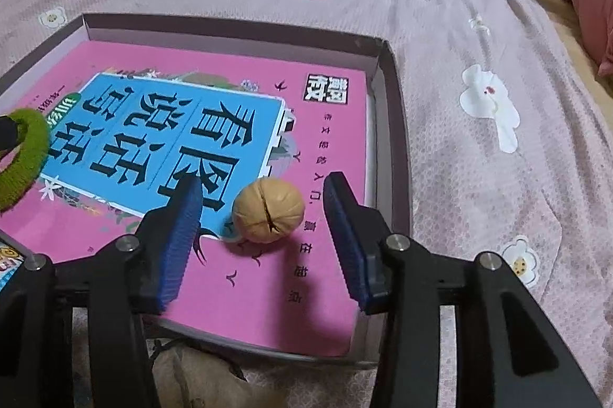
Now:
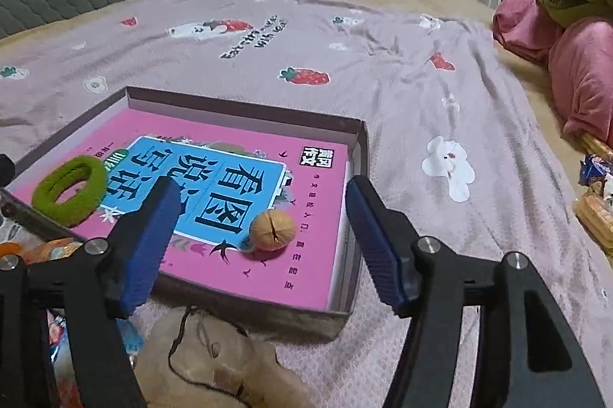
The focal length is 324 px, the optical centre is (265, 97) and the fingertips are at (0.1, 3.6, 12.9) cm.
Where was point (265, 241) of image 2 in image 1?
[258, 233]
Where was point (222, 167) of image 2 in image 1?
[198, 108]
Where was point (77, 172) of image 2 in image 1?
[16, 132]
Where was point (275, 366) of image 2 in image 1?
out of view
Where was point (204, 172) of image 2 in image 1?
[173, 116]
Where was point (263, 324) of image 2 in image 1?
[265, 360]
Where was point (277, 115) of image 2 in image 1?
[272, 33]
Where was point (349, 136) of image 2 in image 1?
[366, 60]
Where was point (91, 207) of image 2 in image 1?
[28, 179]
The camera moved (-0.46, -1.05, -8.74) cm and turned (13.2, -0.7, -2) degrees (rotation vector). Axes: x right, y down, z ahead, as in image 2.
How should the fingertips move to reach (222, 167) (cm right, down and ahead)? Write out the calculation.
Match in image 1: (198, 108)
Lens distortion: small
Corrected for the turn = (198, 108) rotated by (-13.2, 0.7, 2) degrees = (198, 182)
Disparity in x = 198 − 222 = -24 px
Pixels from centre = 198 − 265 = -67 px
Depth = (focal length × move right − pixels from centre × move ahead) ÷ disparity = (324 × (-0.46) − (-67) × (-8.74)) ÷ (-24) = (-149.04 − 585.58) ÷ (-24) = -734.62 ÷ (-24) = 30.6 cm
Right of the camera ≈ -4.1 cm
Down from the camera ≈ 6.8 cm
From the fingertips = (right, down, depth) − fingertips = (-4.1, 6.8, 30.6) − (0.1, 3.6, 12.9) = (-4.2, 3.2, 17.7) cm
Is that point where the fingertips would close? no
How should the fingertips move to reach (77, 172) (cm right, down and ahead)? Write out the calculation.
Match in image 1: (16, 132)
Lens distortion: too large to triangulate
Estimated depth ≈ 26.3 cm
Right of the camera ≈ -17.8 cm
Down from the camera ≈ 7.1 cm
From the fingertips = (right, down, depth) − fingertips = (-17.8, 7.1, 26.3) − (0.1, 3.6, 12.9) = (-17.9, 3.5, 13.4) cm
Is that point where the fingertips would close? no
